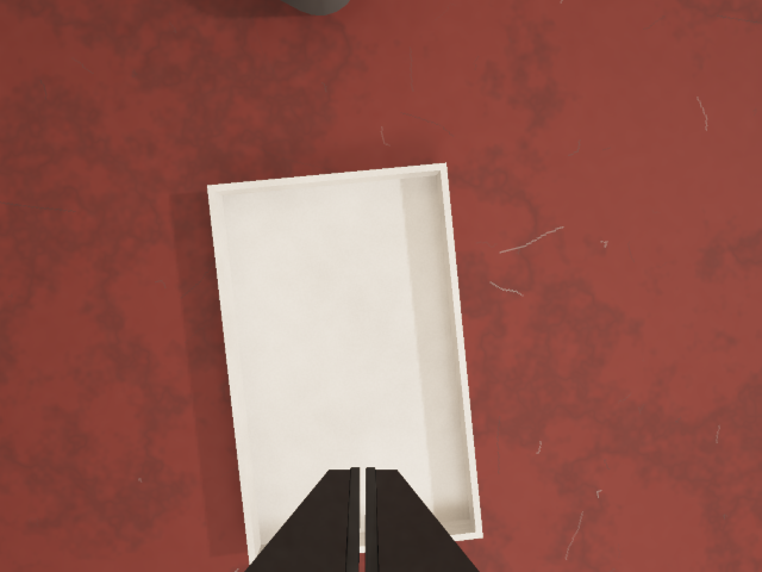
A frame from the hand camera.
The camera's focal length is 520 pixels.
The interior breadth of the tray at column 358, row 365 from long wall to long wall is 85 millimetres.
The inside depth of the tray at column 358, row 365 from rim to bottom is 11 millimetres.
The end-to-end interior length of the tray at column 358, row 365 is 141 millimetres.
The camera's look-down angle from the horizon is 87°.
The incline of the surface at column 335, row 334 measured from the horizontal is 0°.
